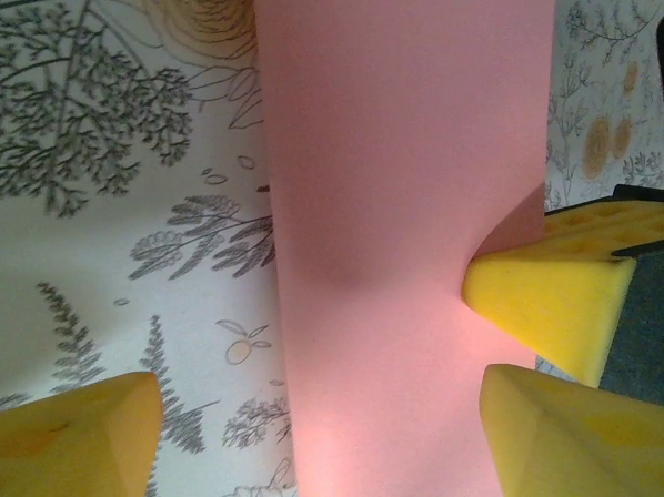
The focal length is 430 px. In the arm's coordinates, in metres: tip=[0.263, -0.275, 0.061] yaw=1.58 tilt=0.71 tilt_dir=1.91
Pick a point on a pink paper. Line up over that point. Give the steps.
Pink paper: pixel (405, 72)
Where the gripper would land: (223, 321)
Error right in the picture: about 0.035 m
Error up in the picture: about 0.068 m
Picture right, in the arm's axes = (cos(yaw), sin(yaw)) = (cos(1.58), sin(1.58)) = (-0.009, 1.000)
Picture up, in the arm's axes = (-sin(yaw), cos(yaw)) = (-1.000, -0.009)
Move = error right * picture right + error up * picture up = 0.035 * (-0.009, 1.000) + 0.068 * (-1.000, -0.009) = (-0.068, 0.034) m
Goal = tip + move = (0.263, -0.275) + (-0.068, 0.034) = (0.195, -0.241) m
Distance to move = sqrt((-0.068)^2 + 0.034^2) = 0.076 m
Already lined up (within 0.02 m)? 0.076 >= 0.02, so no
